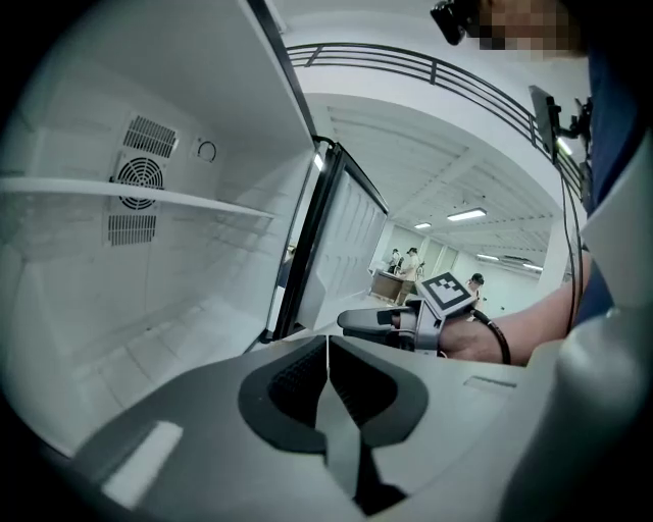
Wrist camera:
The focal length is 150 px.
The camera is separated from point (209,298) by 13.0 inches.
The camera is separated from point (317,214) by 11.5 inches.
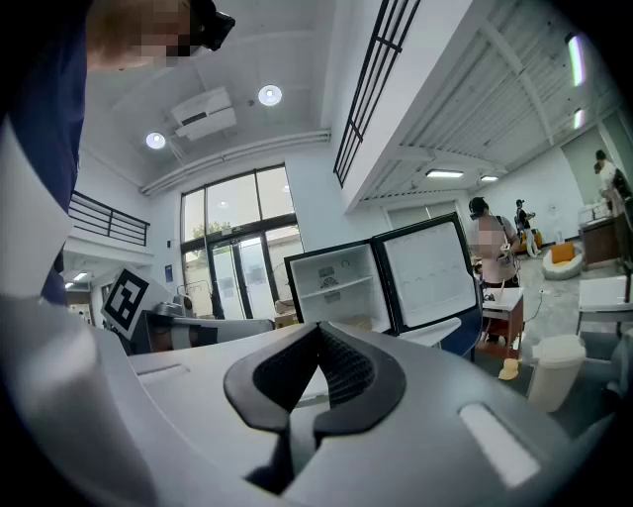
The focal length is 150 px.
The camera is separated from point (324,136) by 145.3 inches.
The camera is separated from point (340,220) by 144.9 inches.
